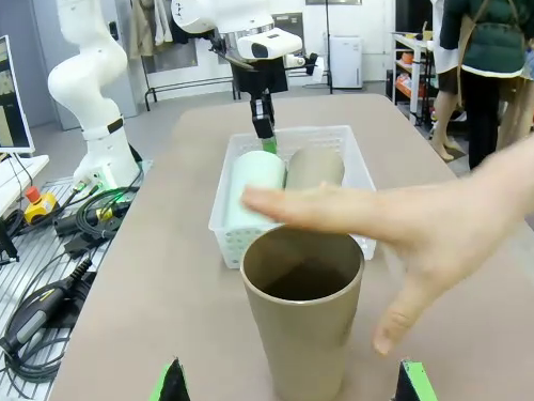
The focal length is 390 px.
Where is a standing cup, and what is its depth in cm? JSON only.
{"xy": [302, 320], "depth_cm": 24.9}
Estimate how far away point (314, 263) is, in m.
0.313
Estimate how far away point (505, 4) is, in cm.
136.6
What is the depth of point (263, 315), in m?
0.263
